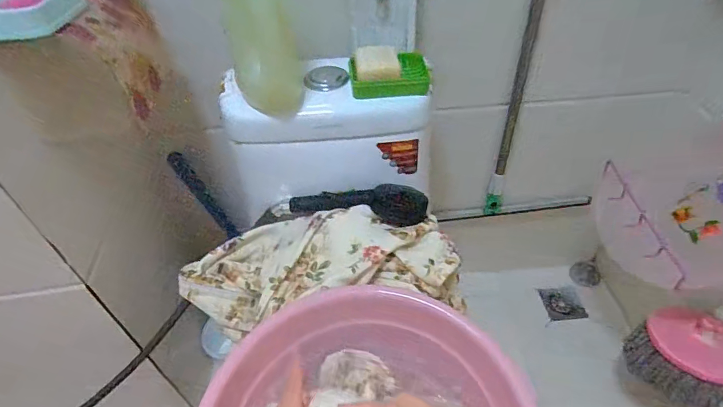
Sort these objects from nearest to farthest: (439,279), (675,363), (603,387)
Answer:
(439,279) → (675,363) → (603,387)

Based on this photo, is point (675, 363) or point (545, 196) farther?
point (545, 196)

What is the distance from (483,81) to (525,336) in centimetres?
81.8

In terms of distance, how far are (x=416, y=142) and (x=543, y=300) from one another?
2.790 feet

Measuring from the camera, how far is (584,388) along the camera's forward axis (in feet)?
3.70

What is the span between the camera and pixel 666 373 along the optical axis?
83.5 centimetres

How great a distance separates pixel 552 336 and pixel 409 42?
951 mm

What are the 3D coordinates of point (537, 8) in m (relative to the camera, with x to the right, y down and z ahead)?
(0.310, -0.342, 0.749)

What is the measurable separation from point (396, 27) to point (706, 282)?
716mm

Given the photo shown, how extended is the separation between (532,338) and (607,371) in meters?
0.21

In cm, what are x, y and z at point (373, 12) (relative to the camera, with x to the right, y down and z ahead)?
(1.9, -31.1, 69.3)

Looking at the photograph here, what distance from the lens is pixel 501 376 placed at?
48.7 centimetres

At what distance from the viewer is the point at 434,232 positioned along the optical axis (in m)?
0.64

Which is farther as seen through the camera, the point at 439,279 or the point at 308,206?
the point at 308,206

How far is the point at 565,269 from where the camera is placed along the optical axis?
49.17 inches

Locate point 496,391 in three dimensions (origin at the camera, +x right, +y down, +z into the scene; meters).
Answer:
(0.154, 0.215, 0.487)

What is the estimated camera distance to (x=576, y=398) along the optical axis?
44.84 inches

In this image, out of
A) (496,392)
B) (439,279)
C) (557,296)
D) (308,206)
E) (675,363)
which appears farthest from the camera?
(557,296)

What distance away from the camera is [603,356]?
3.646 ft

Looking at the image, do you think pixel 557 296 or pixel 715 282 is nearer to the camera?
pixel 715 282

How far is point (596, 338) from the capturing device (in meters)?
1.14

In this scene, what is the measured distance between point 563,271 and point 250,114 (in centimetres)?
103.9

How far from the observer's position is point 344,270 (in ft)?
1.94
